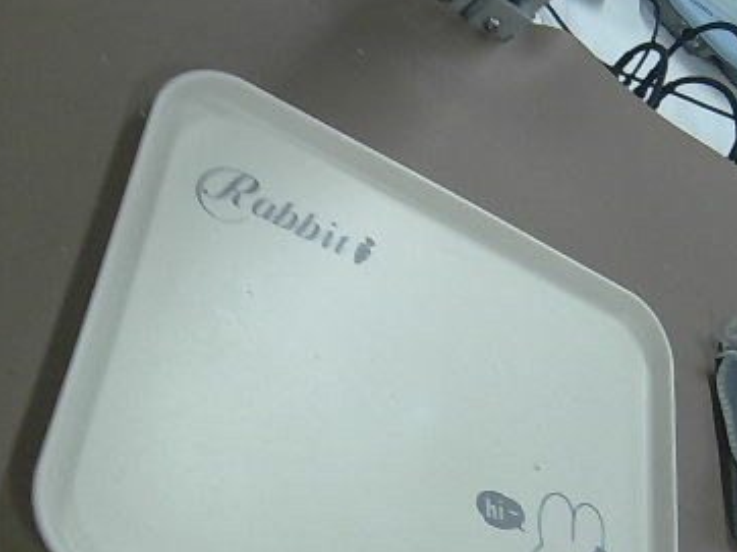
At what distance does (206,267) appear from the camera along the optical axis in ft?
1.234

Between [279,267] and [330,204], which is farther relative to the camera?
[330,204]

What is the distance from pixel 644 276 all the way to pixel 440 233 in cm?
15.2

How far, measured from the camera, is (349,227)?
0.428 meters

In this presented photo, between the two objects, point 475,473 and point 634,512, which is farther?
point 634,512

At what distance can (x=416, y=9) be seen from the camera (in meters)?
0.516

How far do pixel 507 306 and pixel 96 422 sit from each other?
221 mm

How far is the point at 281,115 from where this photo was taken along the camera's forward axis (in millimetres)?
422

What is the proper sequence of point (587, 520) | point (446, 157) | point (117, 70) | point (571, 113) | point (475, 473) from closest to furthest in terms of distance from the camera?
point (117, 70)
point (475, 473)
point (587, 520)
point (446, 157)
point (571, 113)

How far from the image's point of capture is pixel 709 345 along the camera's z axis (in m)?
0.561

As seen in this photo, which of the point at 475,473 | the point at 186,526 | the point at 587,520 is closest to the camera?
the point at 186,526

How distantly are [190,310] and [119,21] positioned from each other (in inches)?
5.06

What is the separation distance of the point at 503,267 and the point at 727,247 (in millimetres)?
209

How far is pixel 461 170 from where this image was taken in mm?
490

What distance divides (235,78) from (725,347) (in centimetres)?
33.1

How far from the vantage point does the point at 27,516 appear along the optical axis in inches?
11.79

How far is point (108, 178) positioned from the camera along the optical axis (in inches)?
14.45

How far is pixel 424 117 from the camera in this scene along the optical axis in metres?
0.488

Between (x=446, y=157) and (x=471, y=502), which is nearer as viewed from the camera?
(x=471, y=502)

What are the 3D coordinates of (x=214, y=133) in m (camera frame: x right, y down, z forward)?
(-0.065, -0.060, 0.404)

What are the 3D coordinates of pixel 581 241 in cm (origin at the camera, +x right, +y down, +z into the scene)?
(11.6, -1.9, 52.6)

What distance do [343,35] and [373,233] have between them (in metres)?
0.107

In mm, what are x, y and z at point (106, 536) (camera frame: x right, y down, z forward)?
(-88, 88, 311)
